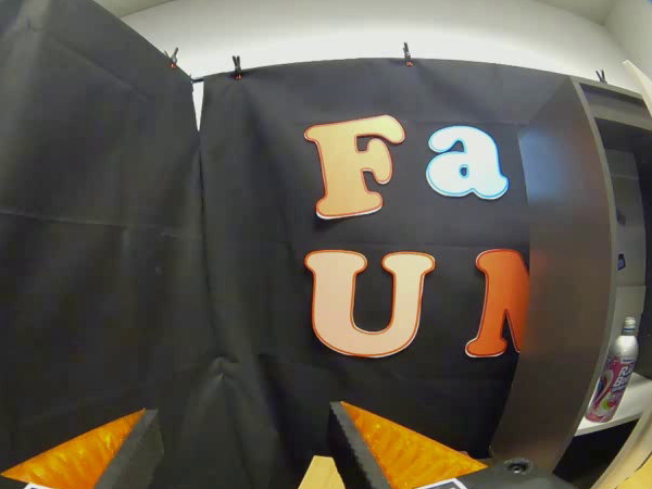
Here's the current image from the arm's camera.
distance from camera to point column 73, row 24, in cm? 42.1 cm.
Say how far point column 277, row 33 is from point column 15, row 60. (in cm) 117.1 cm.
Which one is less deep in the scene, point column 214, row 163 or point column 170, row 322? Point column 170, row 322.
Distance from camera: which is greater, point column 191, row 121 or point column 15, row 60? Point column 191, row 121.
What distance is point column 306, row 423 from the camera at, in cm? 91.5 cm.
